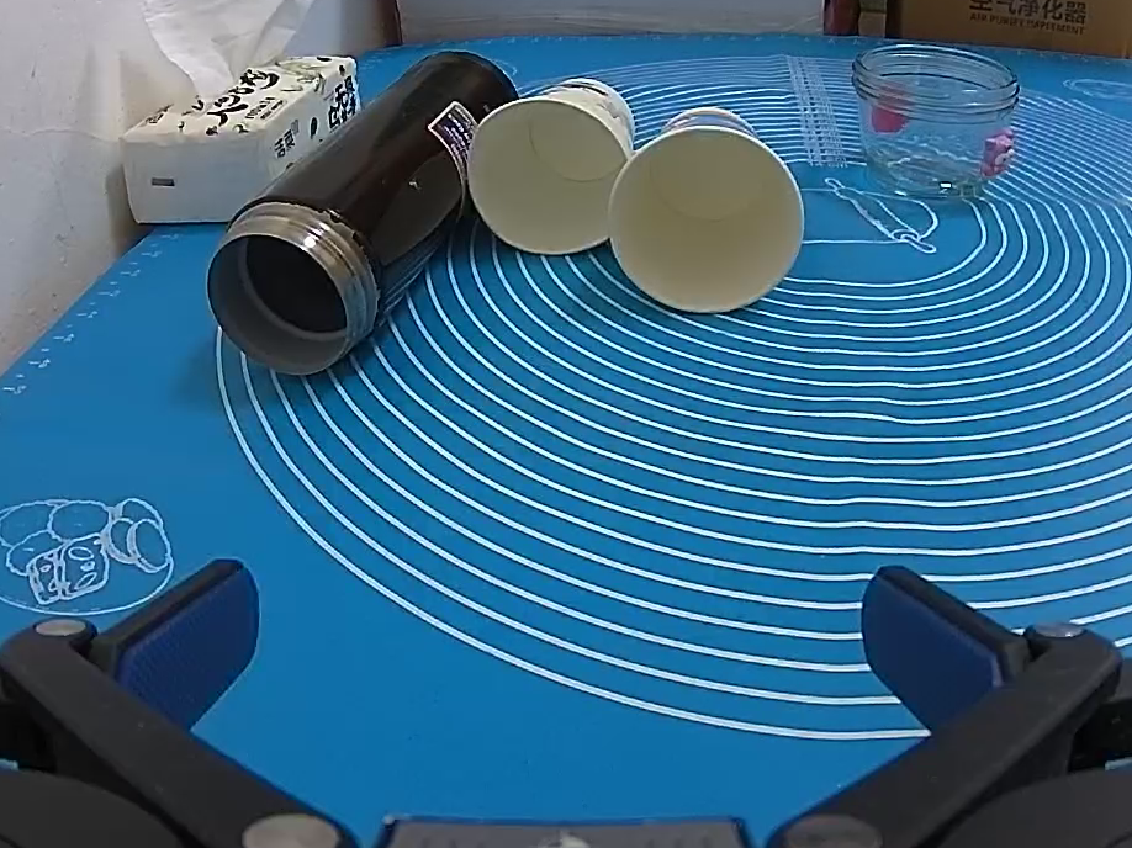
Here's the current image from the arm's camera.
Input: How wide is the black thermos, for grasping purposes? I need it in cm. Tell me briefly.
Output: It measures about 5.6cm.
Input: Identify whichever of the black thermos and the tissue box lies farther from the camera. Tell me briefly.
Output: The tissue box.
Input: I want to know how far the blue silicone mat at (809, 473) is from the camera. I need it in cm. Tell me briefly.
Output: 26.0cm from the camera.
